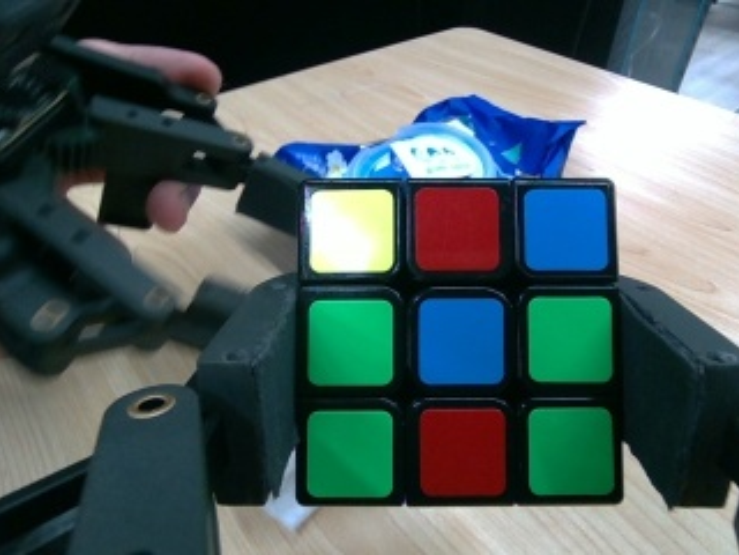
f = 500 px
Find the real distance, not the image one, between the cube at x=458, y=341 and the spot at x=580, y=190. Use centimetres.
About 3.4 centimetres.

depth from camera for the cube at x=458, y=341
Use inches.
3.3 inches from the camera.

